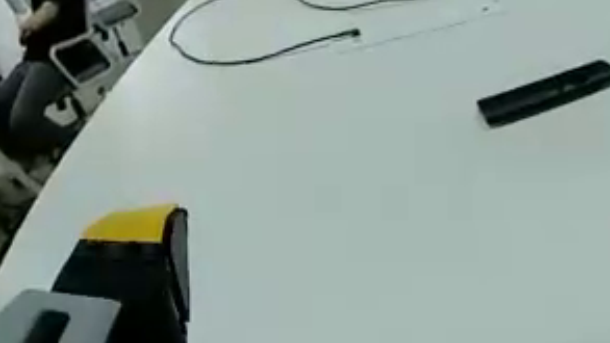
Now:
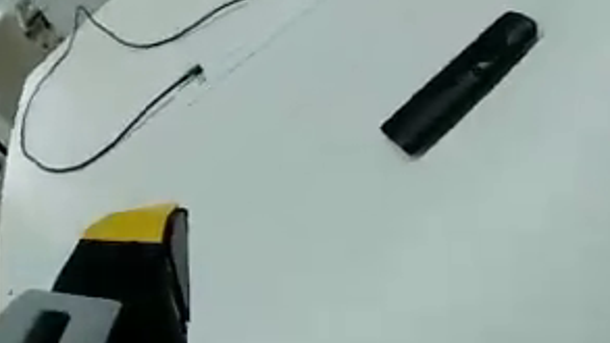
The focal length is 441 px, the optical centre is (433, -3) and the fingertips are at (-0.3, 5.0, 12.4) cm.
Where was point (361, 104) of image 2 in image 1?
[469, 87]
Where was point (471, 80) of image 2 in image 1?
[555, 93]
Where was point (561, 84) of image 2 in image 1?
out of view
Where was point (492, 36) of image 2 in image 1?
[581, 72]
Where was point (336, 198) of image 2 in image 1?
[423, 136]
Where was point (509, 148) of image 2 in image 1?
[561, 142]
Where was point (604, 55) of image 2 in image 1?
out of view
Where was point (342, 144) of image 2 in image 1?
[445, 107]
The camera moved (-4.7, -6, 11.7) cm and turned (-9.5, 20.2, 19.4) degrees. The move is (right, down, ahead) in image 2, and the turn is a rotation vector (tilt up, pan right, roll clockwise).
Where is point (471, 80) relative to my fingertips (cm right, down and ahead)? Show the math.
In image 1: (555, 93)
Lens distortion: small
With the camera's turn undone = (555, 93) rotated by (9.5, -20.2, -19.4) degrees = (410, -1)
Disparity in y = -1 - 80 = -81 px
Pixels from centre = -1 - (-3) = 2 px
Depth = (focal length · move down - pixels from centre · move ahead) / disparity = (441 · (-6) - 2 · 11.7) / (-81) = (-2646 - 23.4) / (-81) = -2669.4 / (-81) = 33.0 cm
Right of the camera = (x - centre x) · depth / focal length = (471 - 433) · 33.0 / 441 = 2.8 cm
Down from the camera = (y - centre y) · depth / focal length = (80 - (-3)) · 33.0 / 441 = 6.2 cm
From the fingertips = (right, down, depth) - fingertips = (2.8, 6.2, 33.0) - (-0.3, 5.0, 12.4) = (3.1, 1.2, 20.6) cm
Is that point where the fingertips would close? no
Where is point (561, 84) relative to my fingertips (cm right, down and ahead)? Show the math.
In image 1: out of view, so can't triangulate
Depth by eye ≈ 31.4 cm
Right of the camera ≈ 9.5 cm
Down from the camera ≈ 6.5 cm
From the fingertips = (right, down, depth) - fingertips = (9.5, 6.5, 31.4) - (-0.3, 5.0, 12.4) = (9.8, 1.5, 19.0) cm
Is that point where the fingertips would close? no
